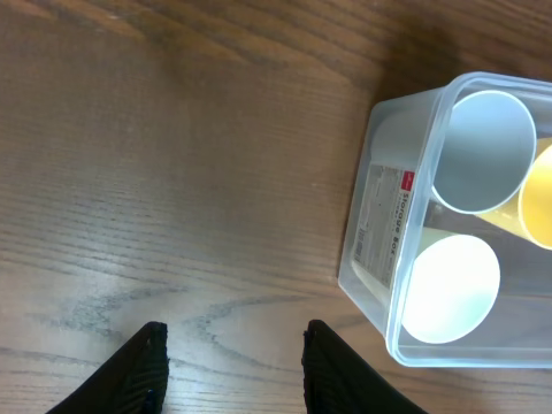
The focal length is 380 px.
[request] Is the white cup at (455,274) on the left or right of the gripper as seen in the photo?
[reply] right
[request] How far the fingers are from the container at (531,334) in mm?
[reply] roughly 445 millimetres
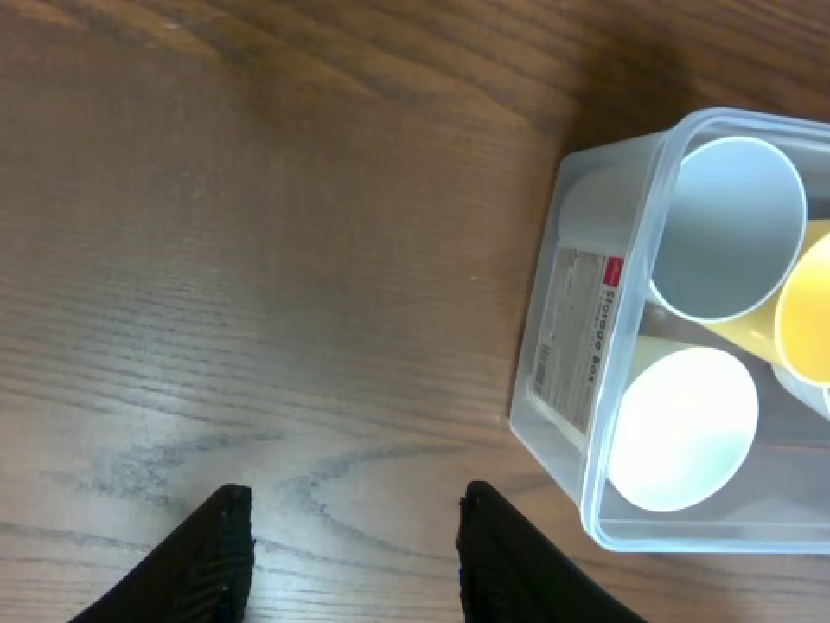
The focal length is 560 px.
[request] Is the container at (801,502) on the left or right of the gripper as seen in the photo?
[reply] right
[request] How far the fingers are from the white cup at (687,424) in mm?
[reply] roughly 217 millimetres
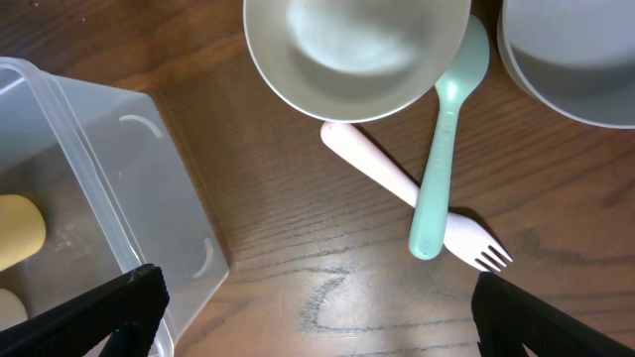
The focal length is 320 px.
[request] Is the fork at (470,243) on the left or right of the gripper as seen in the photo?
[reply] right
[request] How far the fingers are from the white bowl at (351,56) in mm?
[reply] roughly 170 millimetres
